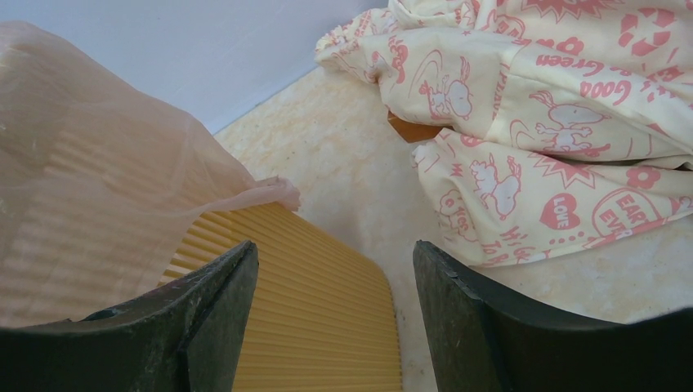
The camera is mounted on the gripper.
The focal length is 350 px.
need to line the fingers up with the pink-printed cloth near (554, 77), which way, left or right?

right

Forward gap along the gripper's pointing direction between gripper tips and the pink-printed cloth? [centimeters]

roughly 11.2 cm

